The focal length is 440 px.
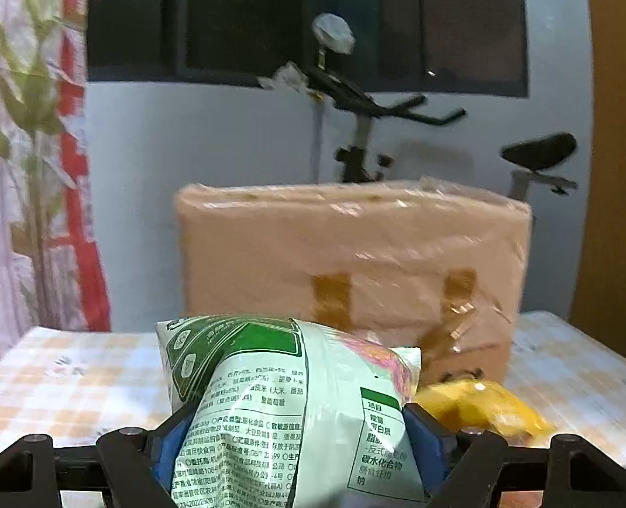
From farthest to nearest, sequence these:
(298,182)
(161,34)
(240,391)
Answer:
(298,182) > (161,34) > (240,391)

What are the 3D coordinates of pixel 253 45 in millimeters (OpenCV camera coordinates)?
(-240, -885, 1683)

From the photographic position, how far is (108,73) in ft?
3.82

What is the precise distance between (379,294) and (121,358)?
0.37 meters

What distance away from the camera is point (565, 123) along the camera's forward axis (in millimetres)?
1238

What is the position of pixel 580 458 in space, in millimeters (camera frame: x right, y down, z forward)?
(61, 43, 76)

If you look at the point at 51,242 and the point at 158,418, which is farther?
the point at 51,242

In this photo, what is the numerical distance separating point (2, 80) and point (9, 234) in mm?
250

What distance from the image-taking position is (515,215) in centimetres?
34.8

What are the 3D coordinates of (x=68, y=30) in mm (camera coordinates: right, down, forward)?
(-479, -466, 695)

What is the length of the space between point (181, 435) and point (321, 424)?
1.51 inches

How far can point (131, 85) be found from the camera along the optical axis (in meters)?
1.18

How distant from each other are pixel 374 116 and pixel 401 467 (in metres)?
1.25

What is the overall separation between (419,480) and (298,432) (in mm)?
37

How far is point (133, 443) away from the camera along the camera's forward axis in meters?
0.09

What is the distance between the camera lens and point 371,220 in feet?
1.06

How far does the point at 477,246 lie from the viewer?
1.130ft

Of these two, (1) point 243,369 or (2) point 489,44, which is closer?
(1) point 243,369

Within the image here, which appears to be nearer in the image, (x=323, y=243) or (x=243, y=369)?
(x=243, y=369)

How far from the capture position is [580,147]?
121.7cm

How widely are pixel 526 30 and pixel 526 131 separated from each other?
38.2cm

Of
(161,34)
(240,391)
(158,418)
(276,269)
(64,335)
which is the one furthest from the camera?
(161,34)

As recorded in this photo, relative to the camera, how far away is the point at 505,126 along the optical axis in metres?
1.38
